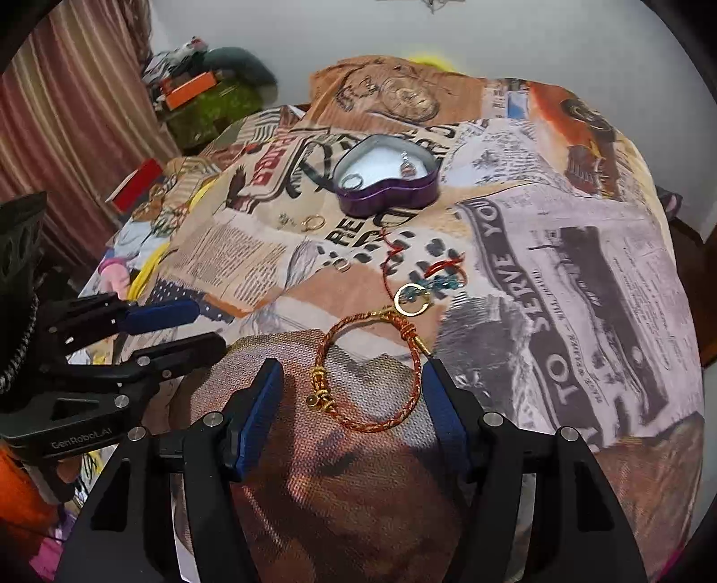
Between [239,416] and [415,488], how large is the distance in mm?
68

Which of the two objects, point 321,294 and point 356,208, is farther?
point 356,208

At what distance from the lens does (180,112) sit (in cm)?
108.8

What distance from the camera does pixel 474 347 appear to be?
0.420 ft

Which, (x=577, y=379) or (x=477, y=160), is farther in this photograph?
(x=477, y=160)

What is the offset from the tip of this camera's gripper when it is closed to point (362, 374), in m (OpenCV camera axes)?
(0.005, 0.000, -0.003)

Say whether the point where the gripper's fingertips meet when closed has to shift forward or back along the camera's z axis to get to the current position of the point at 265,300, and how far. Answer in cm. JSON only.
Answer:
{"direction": "forward", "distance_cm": 8.2}

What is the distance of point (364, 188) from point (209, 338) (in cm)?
17.5

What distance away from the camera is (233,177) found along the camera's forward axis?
13.26 inches

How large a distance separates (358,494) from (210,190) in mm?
432

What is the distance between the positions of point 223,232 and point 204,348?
0.174 metres

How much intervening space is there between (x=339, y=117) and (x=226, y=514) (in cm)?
58.6

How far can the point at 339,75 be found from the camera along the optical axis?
463mm

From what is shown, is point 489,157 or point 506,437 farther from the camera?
point 489,157

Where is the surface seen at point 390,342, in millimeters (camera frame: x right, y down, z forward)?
(21, 23, 137)

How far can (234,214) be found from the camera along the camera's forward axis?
0.282 meters

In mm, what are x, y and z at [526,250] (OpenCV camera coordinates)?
(126, -33, 167)

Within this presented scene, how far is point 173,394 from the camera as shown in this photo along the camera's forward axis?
140 millimetres

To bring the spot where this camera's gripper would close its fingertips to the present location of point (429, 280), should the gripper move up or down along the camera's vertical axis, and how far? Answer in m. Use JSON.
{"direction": "up", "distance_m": 0.046}

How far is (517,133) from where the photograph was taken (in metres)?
0.291

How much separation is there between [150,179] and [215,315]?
1116mm

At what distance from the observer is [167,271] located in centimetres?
27.1

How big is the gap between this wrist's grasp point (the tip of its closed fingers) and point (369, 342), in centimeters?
1.8

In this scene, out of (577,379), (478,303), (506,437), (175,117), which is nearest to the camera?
(506,437)

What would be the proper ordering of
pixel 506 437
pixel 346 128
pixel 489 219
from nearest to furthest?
pixel 506 437, pixel 489 219, pixel 346 128

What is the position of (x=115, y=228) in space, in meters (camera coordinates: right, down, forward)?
(-1.176, -0.340, 0.990)

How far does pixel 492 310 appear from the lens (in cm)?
14.1
